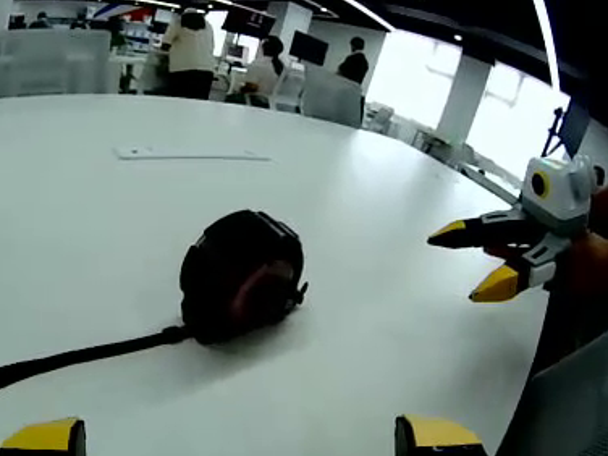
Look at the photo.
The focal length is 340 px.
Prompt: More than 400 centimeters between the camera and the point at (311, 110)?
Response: No

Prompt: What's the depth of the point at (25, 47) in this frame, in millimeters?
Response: 674

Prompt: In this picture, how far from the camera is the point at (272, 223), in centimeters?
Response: 22.8

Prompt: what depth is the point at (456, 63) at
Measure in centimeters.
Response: 531.7

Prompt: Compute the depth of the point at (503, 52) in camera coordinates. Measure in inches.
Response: 182.4

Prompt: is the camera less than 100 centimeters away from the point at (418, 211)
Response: Yes

